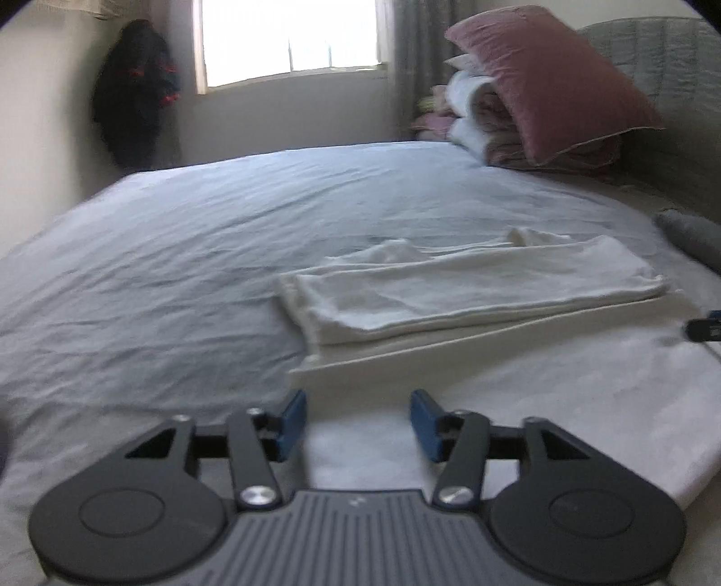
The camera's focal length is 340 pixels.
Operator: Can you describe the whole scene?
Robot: A pale, partly folded garment lies on a bed with a grey-blue sheet, with a black gripper in the foreground. Behind it are a pink pillow and a stack of folded bedding near a padded headboard. A bright window is in the back wall, and something dark hangs on the wall at the left.
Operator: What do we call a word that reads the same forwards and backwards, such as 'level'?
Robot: A palindrome
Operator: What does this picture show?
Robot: A black robot gripper with blue fingertips faces a partly folded, cream-coloured garment lying on a bed.
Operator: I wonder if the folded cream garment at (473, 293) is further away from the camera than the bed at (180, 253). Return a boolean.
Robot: False
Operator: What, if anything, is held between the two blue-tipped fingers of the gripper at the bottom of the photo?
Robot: Nothing is held between the two blue-tipped fingers.
